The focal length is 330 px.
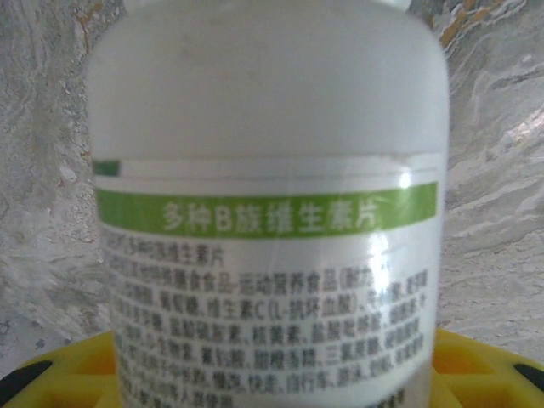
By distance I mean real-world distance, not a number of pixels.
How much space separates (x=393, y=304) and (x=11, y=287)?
17.34 inches

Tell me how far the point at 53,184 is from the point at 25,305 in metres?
0.294

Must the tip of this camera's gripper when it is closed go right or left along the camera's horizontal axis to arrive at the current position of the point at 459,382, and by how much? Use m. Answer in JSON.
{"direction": "right", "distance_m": 0.031}

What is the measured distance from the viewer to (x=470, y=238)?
121 millimetres

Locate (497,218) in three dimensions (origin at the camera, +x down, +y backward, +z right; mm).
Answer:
(5, -111, 75)

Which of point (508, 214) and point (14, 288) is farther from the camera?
point (14, 288)

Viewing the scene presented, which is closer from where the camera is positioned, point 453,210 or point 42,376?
point 42,376

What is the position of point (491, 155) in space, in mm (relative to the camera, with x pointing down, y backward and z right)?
(-15, -98, 64)

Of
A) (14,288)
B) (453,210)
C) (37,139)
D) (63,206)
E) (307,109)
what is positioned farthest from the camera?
(14,288)

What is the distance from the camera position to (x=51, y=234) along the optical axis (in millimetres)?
234

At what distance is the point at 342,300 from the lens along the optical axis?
46 mm

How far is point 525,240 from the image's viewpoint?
0.113 metres

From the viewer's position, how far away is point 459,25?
0.080 m

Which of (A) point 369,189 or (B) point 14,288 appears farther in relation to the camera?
(B) point 14,288

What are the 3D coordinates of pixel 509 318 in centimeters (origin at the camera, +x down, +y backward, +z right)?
(4.9, -14.1, 10.0)

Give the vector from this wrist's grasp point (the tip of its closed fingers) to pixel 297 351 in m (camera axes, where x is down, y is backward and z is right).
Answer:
(-0.015, 0.047, 0.002)

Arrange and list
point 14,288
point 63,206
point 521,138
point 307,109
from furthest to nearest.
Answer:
1. point 14,288
2. point 63,206
3. point 521,138
4. point 307,109

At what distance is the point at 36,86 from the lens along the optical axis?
0.140 metres

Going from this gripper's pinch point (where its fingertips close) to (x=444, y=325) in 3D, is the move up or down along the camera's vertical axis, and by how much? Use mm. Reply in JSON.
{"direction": "down", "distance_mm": 23}

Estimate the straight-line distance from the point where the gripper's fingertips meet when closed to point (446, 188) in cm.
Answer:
7.2

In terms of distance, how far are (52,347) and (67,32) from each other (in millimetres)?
509

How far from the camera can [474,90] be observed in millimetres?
88

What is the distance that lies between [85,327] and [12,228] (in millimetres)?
169

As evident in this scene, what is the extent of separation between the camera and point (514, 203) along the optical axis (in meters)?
0.106

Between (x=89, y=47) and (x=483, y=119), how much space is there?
132 mm

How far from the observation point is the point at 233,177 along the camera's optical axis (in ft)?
0.144

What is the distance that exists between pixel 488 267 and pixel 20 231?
300 mm
